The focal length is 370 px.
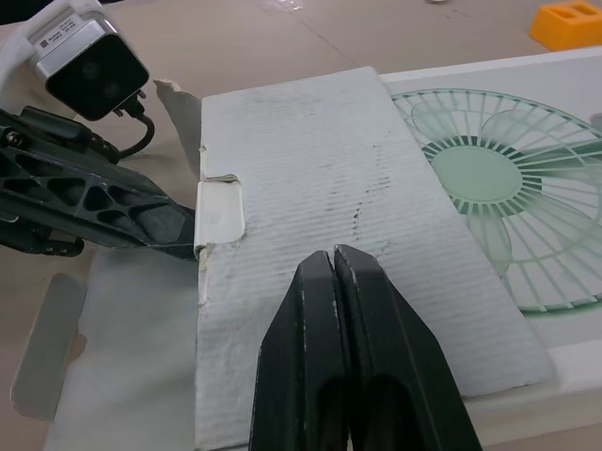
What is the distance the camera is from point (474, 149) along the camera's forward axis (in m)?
0.14

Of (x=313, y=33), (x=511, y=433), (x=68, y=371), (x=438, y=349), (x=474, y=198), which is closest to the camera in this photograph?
(x=438, y=349)

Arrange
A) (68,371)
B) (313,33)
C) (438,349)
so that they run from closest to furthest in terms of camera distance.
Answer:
(438,349) → (68,371) → (313,33)

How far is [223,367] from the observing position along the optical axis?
0.09m

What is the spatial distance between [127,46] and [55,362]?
15.2cm

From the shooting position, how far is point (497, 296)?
96 millimetres

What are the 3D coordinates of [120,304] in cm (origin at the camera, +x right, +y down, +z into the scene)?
(-9.2, 3.9, 18.6)

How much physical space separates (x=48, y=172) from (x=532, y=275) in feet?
0.54

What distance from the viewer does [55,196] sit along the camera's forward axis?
5.33 inches

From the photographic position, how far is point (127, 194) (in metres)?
0.14

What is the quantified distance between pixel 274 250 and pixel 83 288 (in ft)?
0.45

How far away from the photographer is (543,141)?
0.453ft

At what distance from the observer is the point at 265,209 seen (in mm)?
122

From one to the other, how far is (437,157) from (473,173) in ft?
0.04

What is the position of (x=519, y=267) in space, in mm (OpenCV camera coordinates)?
(63, 11, 105)

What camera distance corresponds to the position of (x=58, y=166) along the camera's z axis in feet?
0.44

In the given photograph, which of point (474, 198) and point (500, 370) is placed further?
point (474, 198)

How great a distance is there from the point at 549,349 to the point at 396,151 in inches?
3.05

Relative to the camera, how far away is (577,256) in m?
0.11

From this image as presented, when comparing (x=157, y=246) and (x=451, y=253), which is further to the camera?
(x=157, y=246)

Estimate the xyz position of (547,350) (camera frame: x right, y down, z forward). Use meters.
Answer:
(0.061, 0.030, 0.089)

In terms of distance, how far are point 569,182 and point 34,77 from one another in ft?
0.71
